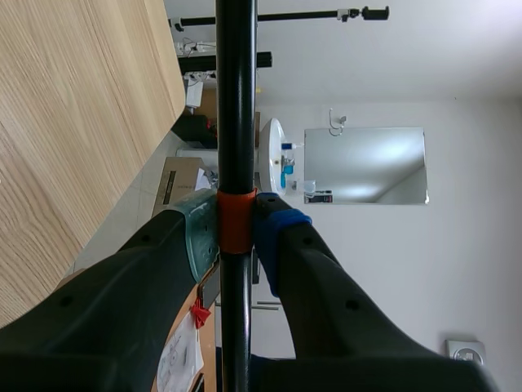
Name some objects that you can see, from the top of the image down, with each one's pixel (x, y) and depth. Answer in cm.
- cardboard box: [208, 107]; 216.8 cm
- white sink: [272, 136]; 215.6 cm
- rectangular wall mirror: [384, 165]; 241.8 cm
- cardboard box: [181, 176]; 203.8 cm
- white paper: [202, 182]; 210.2 cm
- red cloth: [200, 314]; 65.4 cm
- white paper: [181, 359]; 60.3 cm

